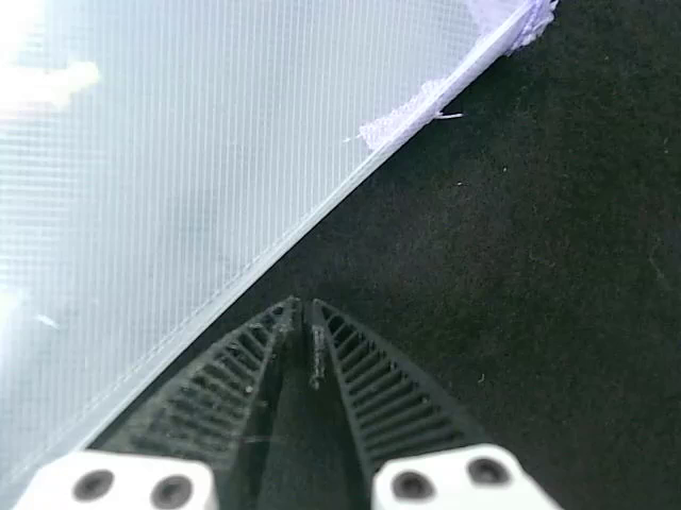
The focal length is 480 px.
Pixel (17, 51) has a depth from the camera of 15.3cm.
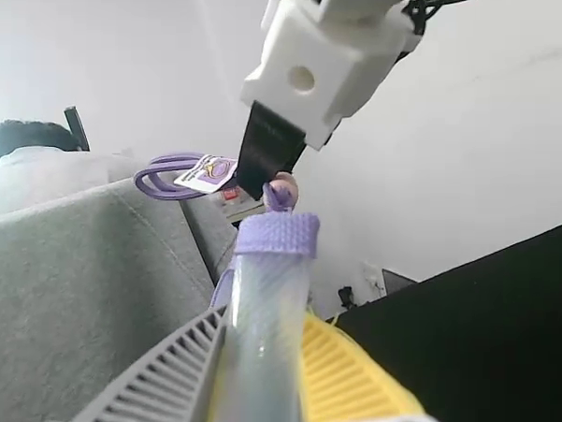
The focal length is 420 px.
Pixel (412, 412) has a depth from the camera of 9.9cm.
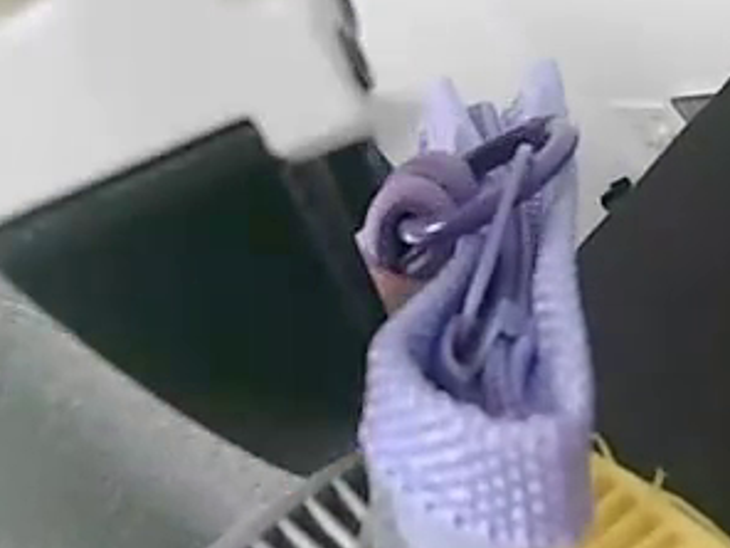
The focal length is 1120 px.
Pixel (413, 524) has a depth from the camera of 13.0cm.
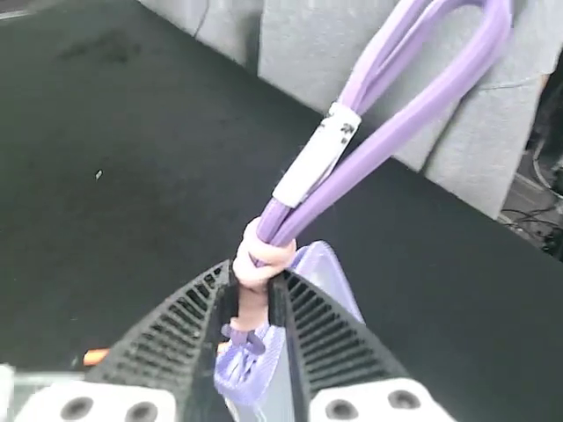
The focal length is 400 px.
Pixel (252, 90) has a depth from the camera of 55.2cm.
